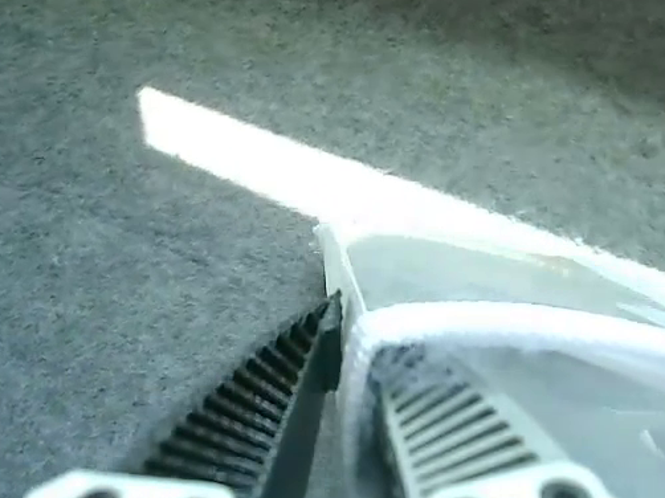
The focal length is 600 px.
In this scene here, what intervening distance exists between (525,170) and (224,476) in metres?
0.324

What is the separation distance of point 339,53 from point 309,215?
0.121 m

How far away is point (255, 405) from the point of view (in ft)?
0.334

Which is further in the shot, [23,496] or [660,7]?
[660,7]

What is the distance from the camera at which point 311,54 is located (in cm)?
38.8

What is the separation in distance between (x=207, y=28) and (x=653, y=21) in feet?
1.068

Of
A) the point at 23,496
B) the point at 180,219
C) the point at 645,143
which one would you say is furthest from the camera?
the point at 645,143

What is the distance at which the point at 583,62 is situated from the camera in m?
0.409

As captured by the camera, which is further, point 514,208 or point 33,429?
point 514,208

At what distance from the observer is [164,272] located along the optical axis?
1.058 feet

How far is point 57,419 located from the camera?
0.291m

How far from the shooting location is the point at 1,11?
37.8cm

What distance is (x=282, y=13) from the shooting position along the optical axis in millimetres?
399

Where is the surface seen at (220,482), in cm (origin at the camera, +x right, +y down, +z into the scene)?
(-1.5, 3.2, 8.6)

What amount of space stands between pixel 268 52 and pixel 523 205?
0.190m

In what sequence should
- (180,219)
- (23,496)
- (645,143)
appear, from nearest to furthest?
1. (23,496)
2. (180,219)
3. (645,143)

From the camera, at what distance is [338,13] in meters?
0.404

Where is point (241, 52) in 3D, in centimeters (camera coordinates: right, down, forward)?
(-5.8, -12.6, 38.3)

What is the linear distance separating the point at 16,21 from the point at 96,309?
0.197 metres

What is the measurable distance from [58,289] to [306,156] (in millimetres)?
151

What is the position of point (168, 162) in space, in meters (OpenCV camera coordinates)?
(-0.094, -0.050, 0.348)

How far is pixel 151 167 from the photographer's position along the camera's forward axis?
0.346 metres

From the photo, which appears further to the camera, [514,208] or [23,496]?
[514,208]
